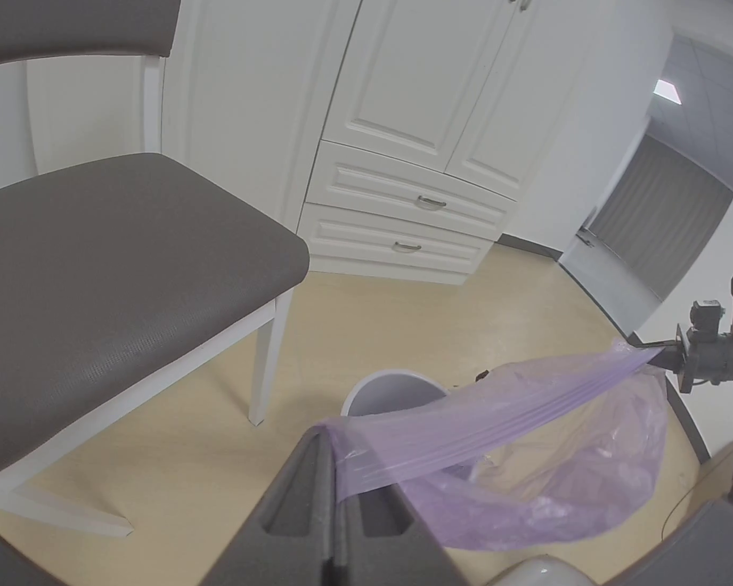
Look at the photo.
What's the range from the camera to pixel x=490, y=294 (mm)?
1308
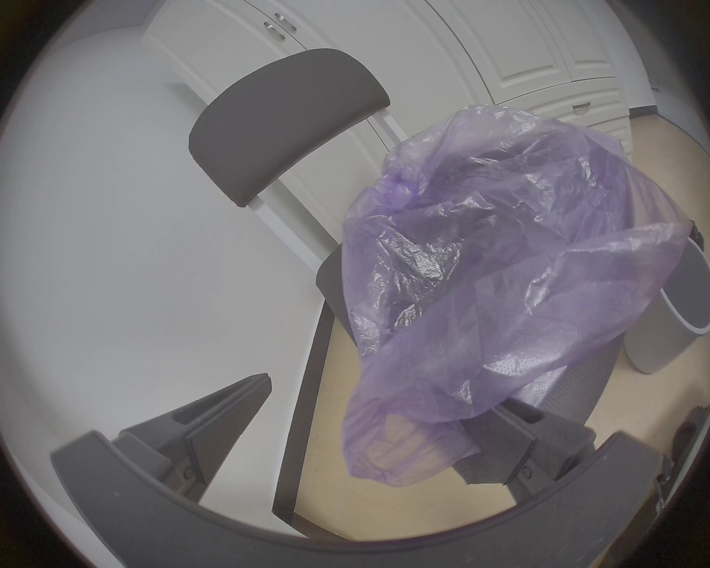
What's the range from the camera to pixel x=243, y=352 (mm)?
551
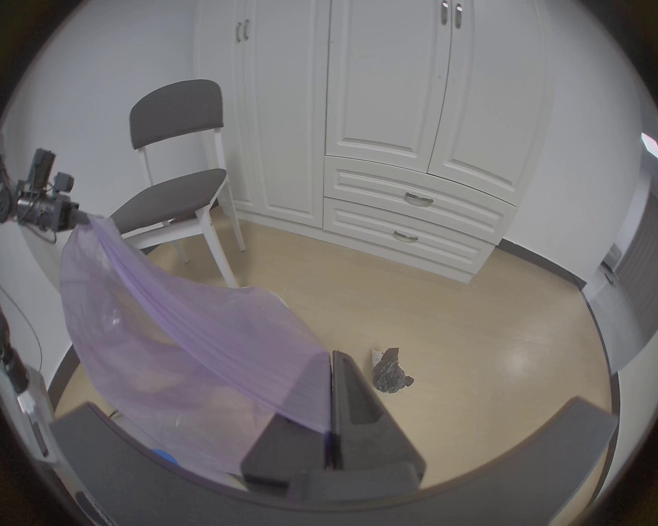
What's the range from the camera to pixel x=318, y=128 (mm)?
590
